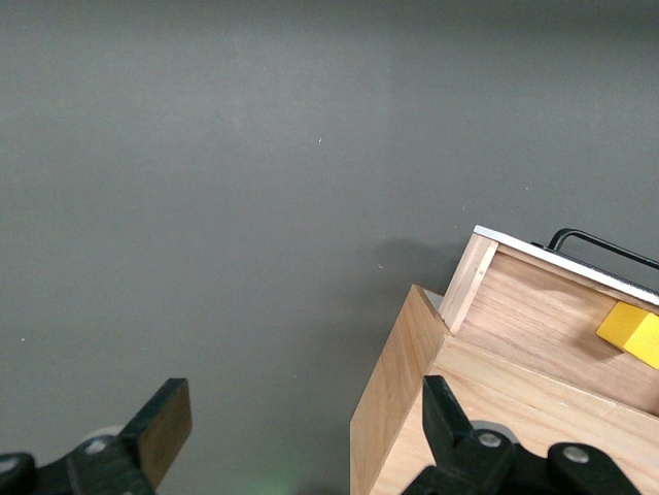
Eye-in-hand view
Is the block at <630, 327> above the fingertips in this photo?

Yes.

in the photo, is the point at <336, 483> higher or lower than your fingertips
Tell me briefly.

In the photo, the point at <336, 483> appears lower than the fingertips.

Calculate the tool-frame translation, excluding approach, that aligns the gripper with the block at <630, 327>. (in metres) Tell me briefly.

Shift 0.331m right and 0.042m down.

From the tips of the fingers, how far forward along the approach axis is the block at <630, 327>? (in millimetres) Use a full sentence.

The approach-axis offset between the TCP and the block at <630, 327> is 260mm.

